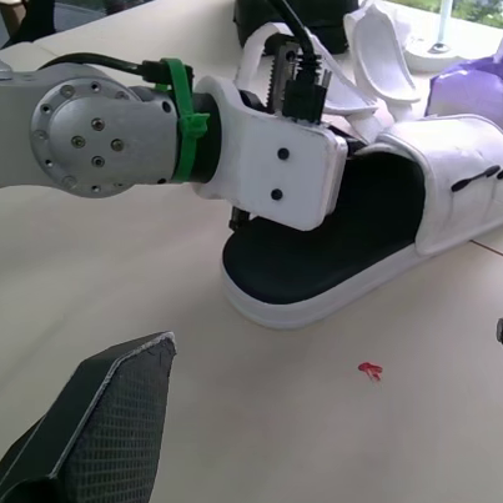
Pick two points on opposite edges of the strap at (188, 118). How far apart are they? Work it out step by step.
Physical size ≈ 4.9 cm
Endpoints: (184, 65), (192, 171)
Size in pixels = √((192 - 184)² + (171 - 65)²) = 106 px
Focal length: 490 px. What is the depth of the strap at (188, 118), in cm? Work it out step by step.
Distance from the camera = focal length × physical size / size in pixels = 490 × 4.9 / 106 = 22.7 cm
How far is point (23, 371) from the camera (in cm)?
26.9
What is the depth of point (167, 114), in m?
0.224
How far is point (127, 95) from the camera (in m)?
0.216
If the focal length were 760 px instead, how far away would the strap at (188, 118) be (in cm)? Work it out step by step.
Distance from the camera = focal length × physical size / size in pixels = 760 × 4.9 / 106 = 35.1 cm
